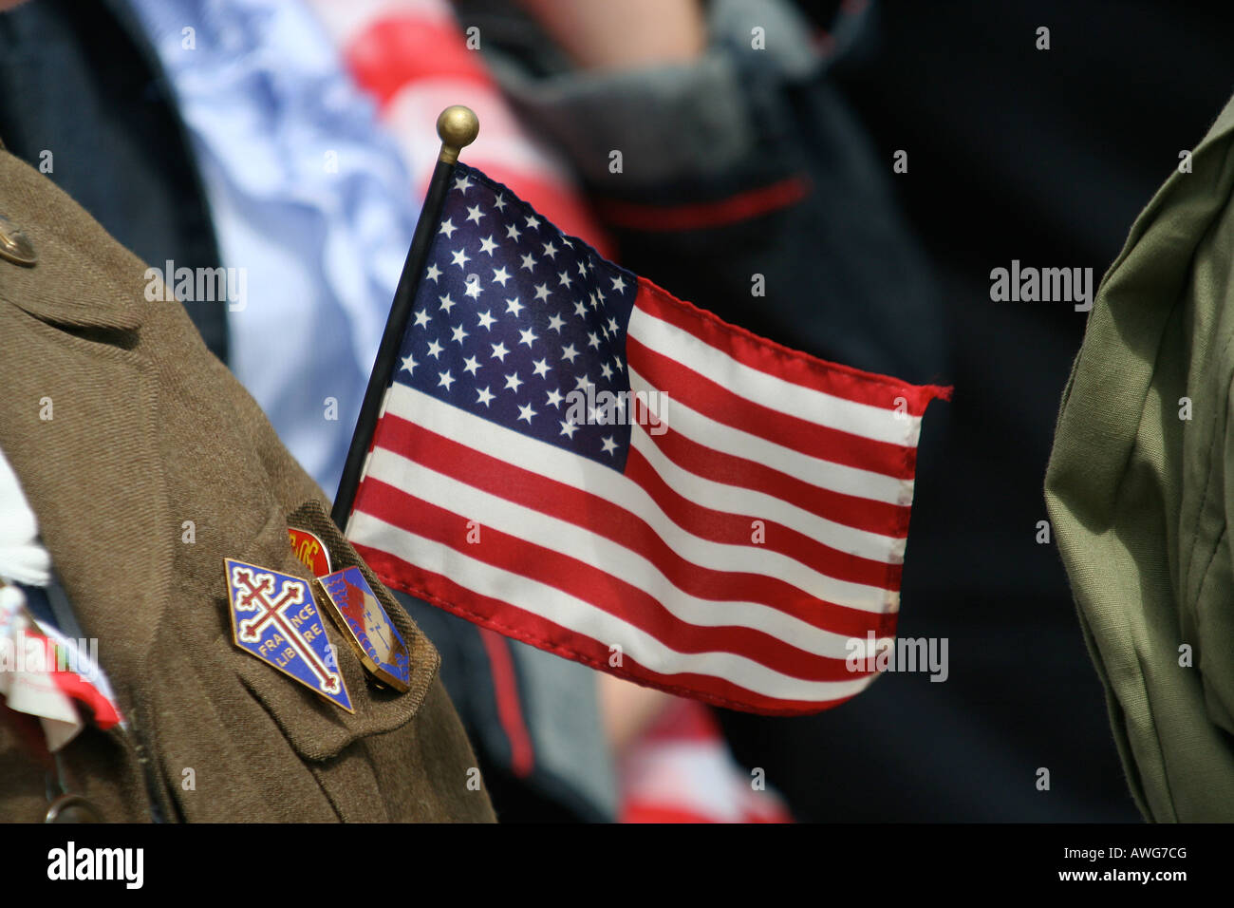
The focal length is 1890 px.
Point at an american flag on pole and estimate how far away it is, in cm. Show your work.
Pixel: (633, 471)
Opposite edges: (406, 348), (895, 619)
Size in pixels = sqrt((895 - 406)^2 + (619 - 348)^2) = 559 px
Real size ≈ 14.8 cm
Distance from the camera = focal length * real size / size in pixels = 1890 * 14.8 / 559 = 50.0 cm
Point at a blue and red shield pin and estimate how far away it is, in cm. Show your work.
Pixel: (284, 628)
Opposite edges: (226, 558), (350, 710)
Size in pixels = sqrt((350 - 226)^2 + (710 - 558)^2) = 196 px
Real size ≈ 4.4 cm
Distance from the camera = focal length * real size / size in pixels = 1890 * 4.4 / 196 = 42.4 cm
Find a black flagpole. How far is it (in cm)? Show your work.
Pixel: (403, 298)
Opposite edges: (337, 524), (463, 109)
Size in pixels = sqrt((463 - 337)^2 + (524 - 109)^2) = 434 px
Real size ≈ 11.1 cm
Distance from the camera = focal length * real size / size in pixels = 1890 * 11.1 / 434 = 48.3 cm
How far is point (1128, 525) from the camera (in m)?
0.438
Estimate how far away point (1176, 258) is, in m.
0.425
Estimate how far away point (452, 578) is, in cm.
49.3
